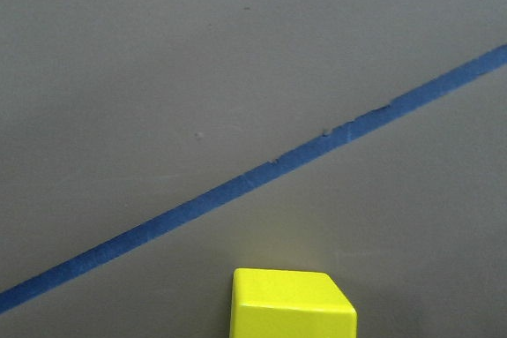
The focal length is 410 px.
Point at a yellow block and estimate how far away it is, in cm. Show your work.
Pixel: (282, 310)
Edges: (232, 308), (354, 308)
Size in the image = 354 - 232 = 122 px
Actual size: about 4.9 cm
Depth = focal length * actual size / size in the image = 410 * 4.9 / 122 = 16.5 cm
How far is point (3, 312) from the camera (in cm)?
21.2
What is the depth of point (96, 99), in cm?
21.3
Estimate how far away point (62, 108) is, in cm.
21.3
